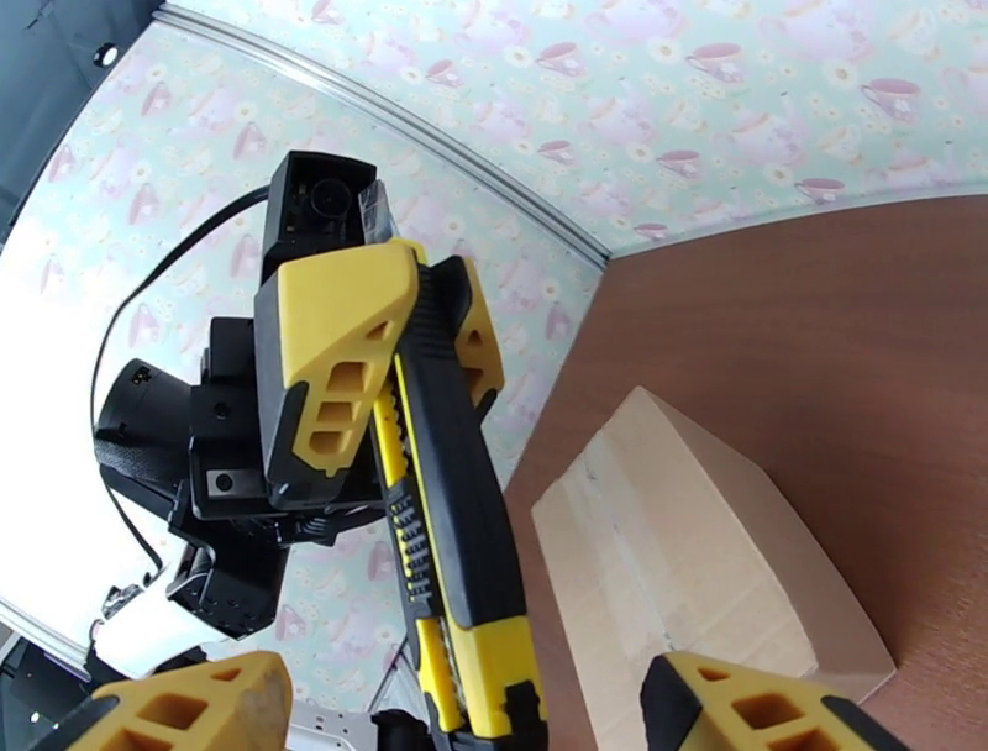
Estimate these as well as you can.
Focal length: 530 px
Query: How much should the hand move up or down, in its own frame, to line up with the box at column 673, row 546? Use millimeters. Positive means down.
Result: 98
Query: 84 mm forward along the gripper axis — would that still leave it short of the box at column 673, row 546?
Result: Yep
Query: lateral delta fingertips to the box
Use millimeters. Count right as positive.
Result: 104
